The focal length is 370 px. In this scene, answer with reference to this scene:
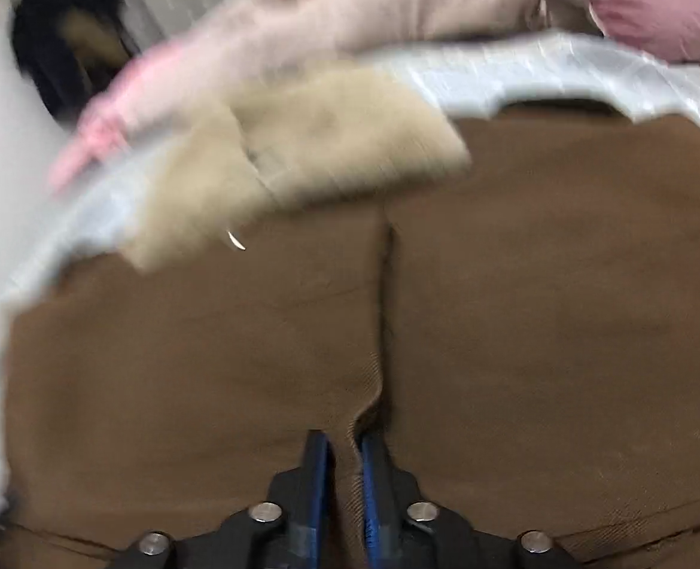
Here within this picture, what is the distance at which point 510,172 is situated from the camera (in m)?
0.183

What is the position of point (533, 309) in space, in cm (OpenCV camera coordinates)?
(6.9, 0.7, 12.6)

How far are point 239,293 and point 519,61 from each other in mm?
415

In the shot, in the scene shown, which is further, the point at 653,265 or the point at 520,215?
the point at 520,215

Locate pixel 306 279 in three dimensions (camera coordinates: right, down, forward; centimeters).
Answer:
(-2.2, -0.3, 18.3)

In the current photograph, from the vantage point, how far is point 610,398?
3.67 inches

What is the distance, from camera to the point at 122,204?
0.438 meters

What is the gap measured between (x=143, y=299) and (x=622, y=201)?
29.6 centimetres

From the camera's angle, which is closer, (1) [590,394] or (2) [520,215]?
(1) [590,394]

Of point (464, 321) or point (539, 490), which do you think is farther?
point (464, 321)

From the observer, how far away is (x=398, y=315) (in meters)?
0.149

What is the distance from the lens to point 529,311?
0.414 ft

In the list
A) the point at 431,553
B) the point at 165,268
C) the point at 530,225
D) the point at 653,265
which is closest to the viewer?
the point at 431,553

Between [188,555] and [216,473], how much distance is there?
0.073m

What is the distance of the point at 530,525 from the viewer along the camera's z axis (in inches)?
3.06

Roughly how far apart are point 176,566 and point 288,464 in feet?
0.222

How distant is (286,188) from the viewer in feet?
0.768

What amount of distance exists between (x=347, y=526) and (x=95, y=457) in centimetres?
15.9

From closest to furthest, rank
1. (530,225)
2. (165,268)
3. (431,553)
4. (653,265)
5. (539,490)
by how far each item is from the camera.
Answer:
1. (431,553)
2. (539,490)
3. (653,265)
4. (530,225)
5. (165,268)

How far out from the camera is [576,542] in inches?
2.68

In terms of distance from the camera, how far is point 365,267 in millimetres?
173

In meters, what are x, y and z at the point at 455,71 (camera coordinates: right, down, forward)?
(0.118, -0.248, 0.359)

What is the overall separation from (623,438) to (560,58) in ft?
1.477
